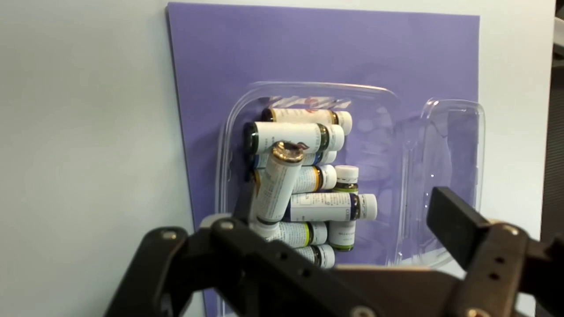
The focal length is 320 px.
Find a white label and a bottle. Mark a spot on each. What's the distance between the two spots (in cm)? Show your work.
White label: at (314, 206), depth ≈ 26.4 cm
Bottle: at (318, 138), depth ≈ 24.6 cm
Gap across the image ≈ 5.5 cm
Depth gap = 26.4 - 24.6 = 1.8 cm
Distance = √(gap across the image² + depth gap²) = √(5.5² + 1.8²) = 5.8 cm
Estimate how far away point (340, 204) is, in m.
0.27
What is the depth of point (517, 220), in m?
0.43
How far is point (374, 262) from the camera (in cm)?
33.4
